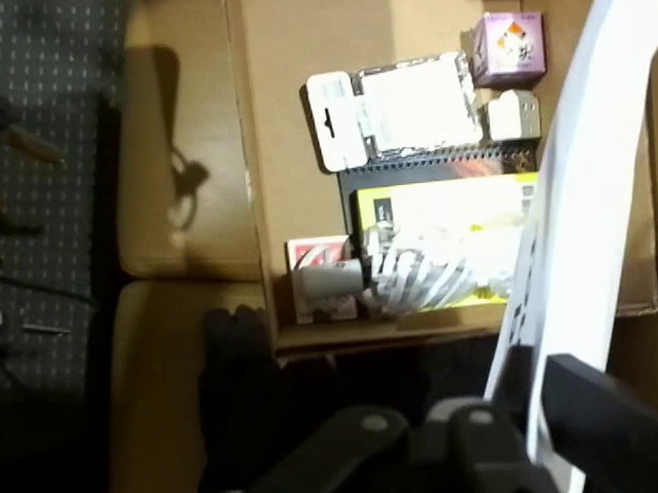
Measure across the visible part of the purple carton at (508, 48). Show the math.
True size ≈ 7.2 cm
Edge pixels: (472, 50), (542, 48)
Size in the image = sqrt((542 - 472)^2 + (50 - 48)^2) = 70 px
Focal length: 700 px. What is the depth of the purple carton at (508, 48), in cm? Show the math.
Depth = focal length * true size / size in the image = 700 * 7.2 / 70 = 72.0 cm
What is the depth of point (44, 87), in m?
1.244
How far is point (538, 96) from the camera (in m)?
0.748
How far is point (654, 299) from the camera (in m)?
0.591
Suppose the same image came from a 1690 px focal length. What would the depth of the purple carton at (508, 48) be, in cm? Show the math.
Depth = focal length * true size / size in the image = 1690 * 7.2 / 70 = 173.8 cm
